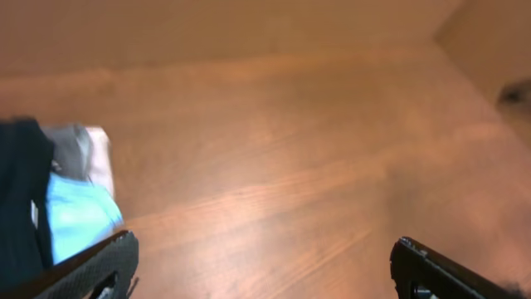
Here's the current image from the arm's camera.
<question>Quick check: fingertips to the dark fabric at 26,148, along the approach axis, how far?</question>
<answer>around 24.3 cm</answer>
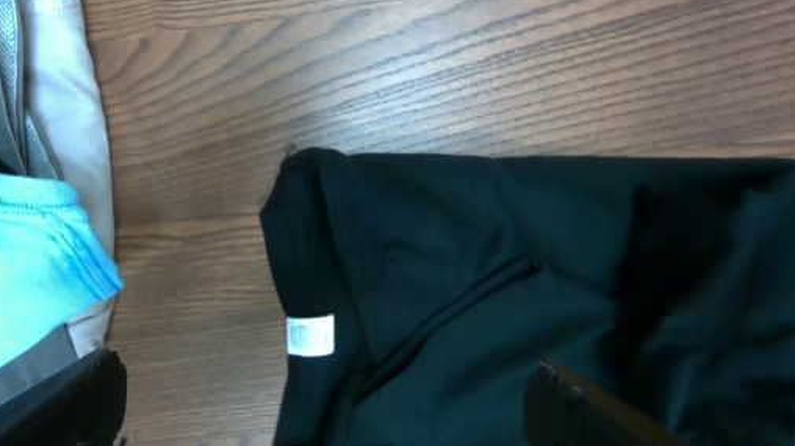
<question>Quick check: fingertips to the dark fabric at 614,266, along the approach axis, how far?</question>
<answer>around 20.9 cm</answer>
